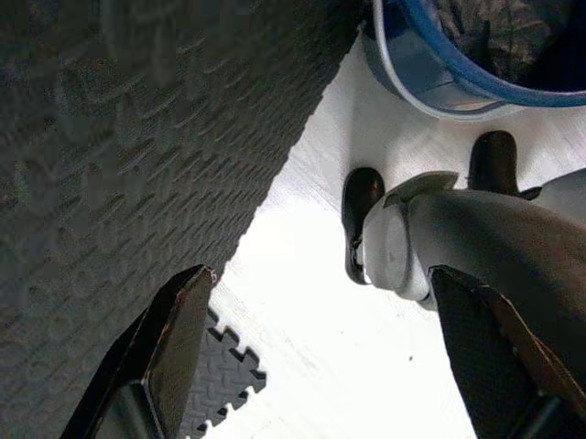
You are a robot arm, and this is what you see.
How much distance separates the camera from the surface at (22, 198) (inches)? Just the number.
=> 4.6
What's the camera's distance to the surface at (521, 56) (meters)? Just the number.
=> 0.446
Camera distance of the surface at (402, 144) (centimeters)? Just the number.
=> 61.3
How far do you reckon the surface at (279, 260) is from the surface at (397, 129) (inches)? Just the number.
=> 11.7
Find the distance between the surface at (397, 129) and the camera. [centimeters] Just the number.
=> 60.7
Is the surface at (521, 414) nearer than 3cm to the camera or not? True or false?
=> false
